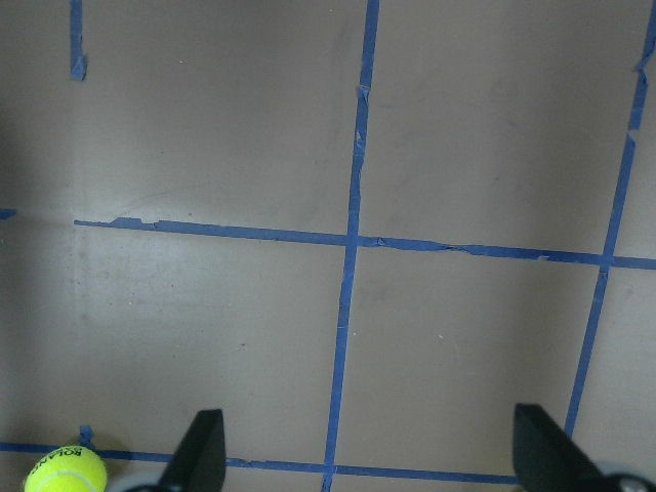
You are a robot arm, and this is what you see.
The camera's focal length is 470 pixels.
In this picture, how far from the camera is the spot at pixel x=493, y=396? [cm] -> 46.9 cm
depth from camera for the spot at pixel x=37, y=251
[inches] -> 16.9 in
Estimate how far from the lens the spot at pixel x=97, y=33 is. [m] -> 0.391 m
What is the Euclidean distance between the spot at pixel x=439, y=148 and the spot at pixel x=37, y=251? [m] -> 0.374 m
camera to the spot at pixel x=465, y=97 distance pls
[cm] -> 40.7 cm
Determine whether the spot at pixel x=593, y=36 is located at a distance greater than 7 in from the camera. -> Yes
